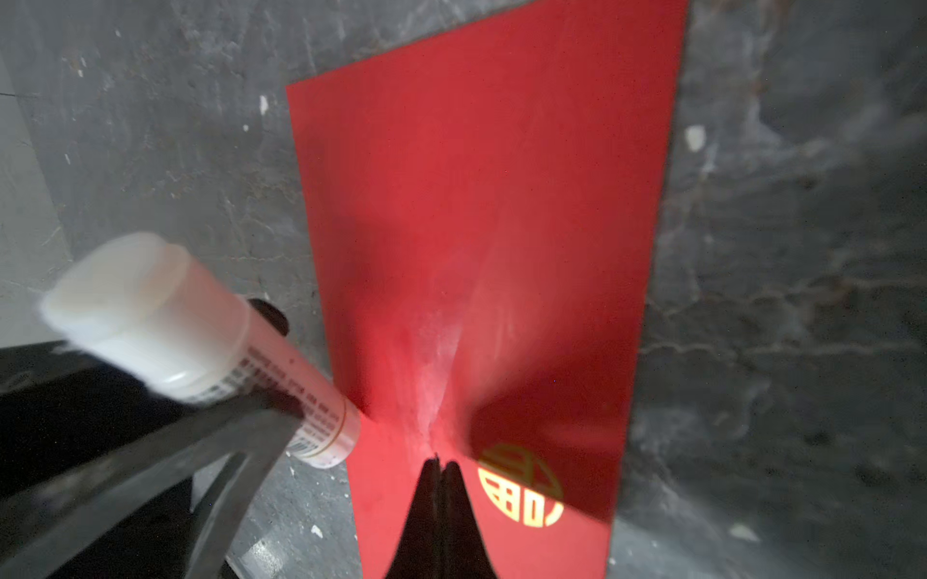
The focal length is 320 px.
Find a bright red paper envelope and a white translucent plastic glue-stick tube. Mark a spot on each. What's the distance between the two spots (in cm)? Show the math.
Bright red paper envelope: at (481, 147), depth ≈ 7.8 cm
White translucent plastic glue-stick tube: at (136, 304), depth ≈ 5.8 cm
Gap across the image ≈ 7.2 cm
Depth gap = 7.8 − 5.8 = 2.0 cm
Distance = √(gap across the image² + depth gap²) = √(7.2² + 2.0²) = 7.5 cm
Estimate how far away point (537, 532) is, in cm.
9.9
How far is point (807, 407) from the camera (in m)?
0.058
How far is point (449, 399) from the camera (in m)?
0.105
